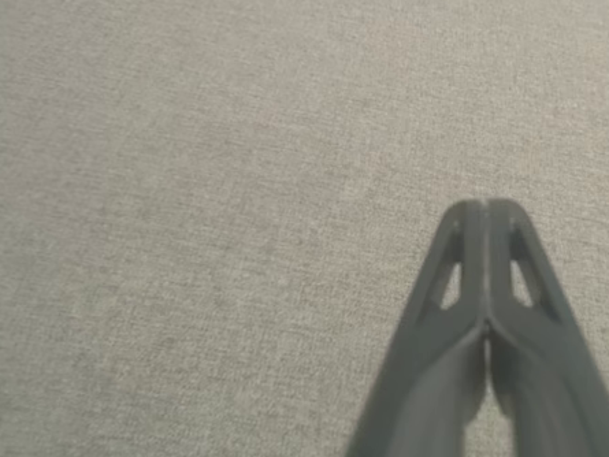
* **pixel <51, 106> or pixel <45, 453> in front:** Pixel <45, 453>
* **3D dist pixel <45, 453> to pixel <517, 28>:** 27.9 centimeters
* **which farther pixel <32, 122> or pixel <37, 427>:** Pixel <32, 122>
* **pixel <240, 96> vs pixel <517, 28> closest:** Pixel <240, 96>
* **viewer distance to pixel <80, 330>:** 21.5 centimeters
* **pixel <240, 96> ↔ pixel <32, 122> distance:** 7.1 centimeters
